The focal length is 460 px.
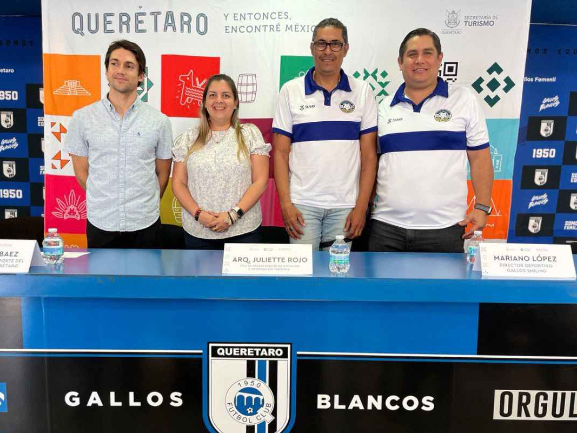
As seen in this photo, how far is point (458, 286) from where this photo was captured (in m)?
1.22

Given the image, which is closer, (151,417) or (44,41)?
(151,417)

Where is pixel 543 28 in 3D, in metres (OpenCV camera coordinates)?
(1.84, -1.36, 3.33)

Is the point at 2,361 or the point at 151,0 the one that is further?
the point at 151,0

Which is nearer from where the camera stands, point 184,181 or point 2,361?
point 2,361

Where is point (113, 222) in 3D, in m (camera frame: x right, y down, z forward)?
(-0.79, 0.03, 2.04)

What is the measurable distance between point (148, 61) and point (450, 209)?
1960mm

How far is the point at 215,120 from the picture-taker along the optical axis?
2.03 metres

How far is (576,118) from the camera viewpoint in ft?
11.3

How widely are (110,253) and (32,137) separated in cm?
253

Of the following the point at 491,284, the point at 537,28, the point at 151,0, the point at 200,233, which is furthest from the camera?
the point at 537,28

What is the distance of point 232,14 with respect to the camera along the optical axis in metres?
2.70

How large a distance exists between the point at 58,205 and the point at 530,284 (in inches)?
107

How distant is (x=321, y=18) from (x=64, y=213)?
2.01 meters

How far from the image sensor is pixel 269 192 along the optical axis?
2.86m

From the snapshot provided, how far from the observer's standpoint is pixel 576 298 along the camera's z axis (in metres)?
1.21

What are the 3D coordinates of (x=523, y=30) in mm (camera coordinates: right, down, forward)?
(1373, -1087, 2696)

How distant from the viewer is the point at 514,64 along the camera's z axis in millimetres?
2718

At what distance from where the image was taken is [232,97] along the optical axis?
2.02m

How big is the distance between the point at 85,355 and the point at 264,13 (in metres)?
2.17

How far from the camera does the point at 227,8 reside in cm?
269

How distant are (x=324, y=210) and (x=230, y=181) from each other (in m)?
0.45

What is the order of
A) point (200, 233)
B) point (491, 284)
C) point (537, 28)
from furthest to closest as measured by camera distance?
point (537, 28), point (200, 233), point (491, 284)
